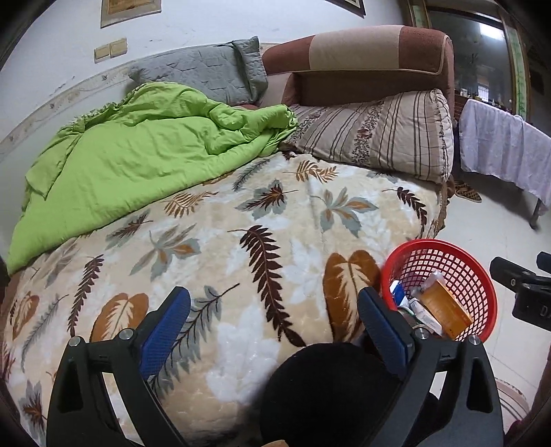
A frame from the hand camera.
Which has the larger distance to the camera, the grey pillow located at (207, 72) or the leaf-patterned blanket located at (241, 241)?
the grey pillow
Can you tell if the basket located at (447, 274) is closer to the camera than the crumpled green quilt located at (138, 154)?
yes
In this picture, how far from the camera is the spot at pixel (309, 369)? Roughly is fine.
6 inches
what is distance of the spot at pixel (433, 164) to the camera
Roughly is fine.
16 inches
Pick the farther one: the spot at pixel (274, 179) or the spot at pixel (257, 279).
the spot at pixel (274, 179)
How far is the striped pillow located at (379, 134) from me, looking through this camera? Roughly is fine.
21 inches
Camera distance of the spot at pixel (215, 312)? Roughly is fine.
10 inches
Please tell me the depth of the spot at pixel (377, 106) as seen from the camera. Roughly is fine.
24 inches
